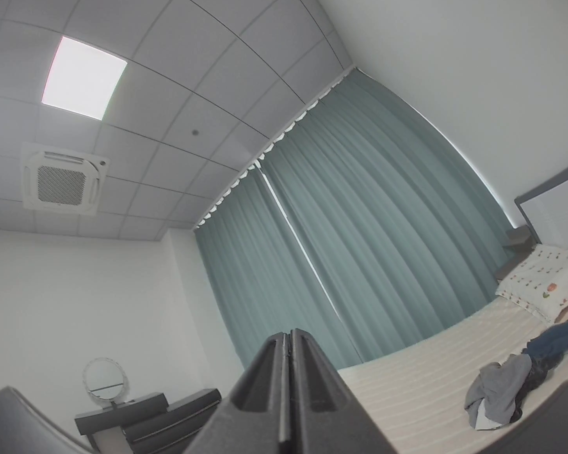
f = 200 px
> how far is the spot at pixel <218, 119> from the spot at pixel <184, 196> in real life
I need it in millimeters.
1169
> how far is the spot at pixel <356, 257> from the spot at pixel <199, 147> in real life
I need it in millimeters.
1960
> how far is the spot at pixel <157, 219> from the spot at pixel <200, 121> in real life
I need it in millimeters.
1605
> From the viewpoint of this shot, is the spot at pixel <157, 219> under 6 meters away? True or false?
true
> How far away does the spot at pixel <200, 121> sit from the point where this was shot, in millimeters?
1769
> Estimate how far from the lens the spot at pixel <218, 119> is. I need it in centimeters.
184.5
